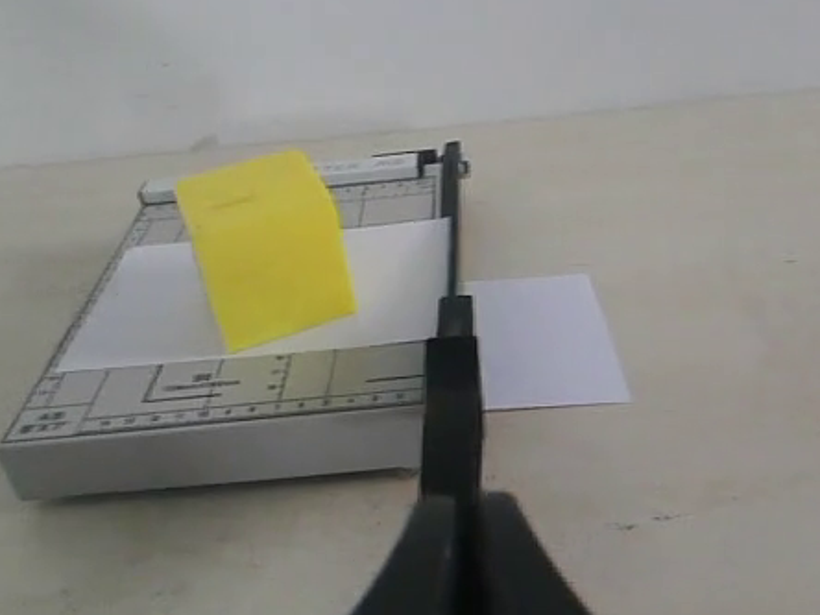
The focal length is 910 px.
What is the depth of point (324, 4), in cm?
62.2
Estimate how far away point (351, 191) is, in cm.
52.3
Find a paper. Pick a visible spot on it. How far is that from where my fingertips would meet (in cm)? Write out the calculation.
Where the fingertips would meet: pixel (465, 558), depth: about 12.0 cm
Paper: pixel (261, 217), depth: about 37.9 cm
Forward = object depth - fingertip depth = 37.9 - 12.0 = 25.9 cm
Right of the fingertips: about -8.6 cm
Down from the fingertips: about -7.3 cm
Distance = sqrt(forward^2 + right^2 + down^2) = sqrt(25.9^2 + (-8.6)^2 + (-7.3)^2) = 28.2 cm
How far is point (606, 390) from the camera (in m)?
0.413
